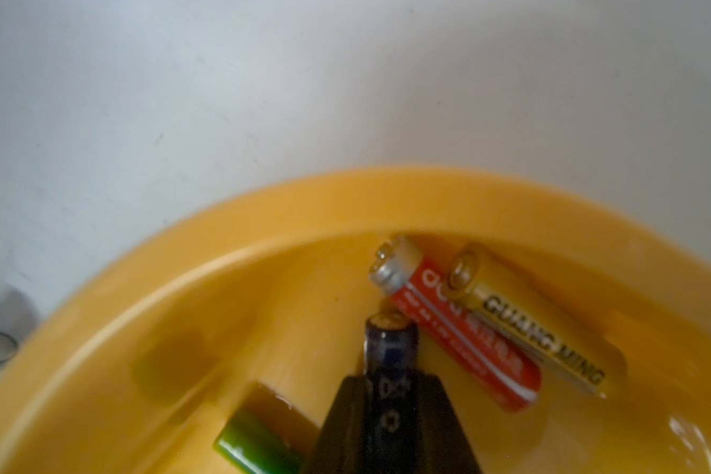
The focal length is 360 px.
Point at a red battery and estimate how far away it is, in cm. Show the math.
Position in the image: (460, 338)
Edge pixels: (378, 249), (534, 402)
Apparent size = sqrt((534 - 378)^2 + (402 - 249)^2) = 219 px
Real size: about 4.9 cm
Depth = focal length * real size / apparent size = 360 * 4.9 / 219 = 8.1 cm
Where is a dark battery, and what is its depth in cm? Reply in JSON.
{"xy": [391, 338], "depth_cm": 8.1}
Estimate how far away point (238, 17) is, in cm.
9.1
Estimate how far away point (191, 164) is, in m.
0.09
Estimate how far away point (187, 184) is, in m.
0.09
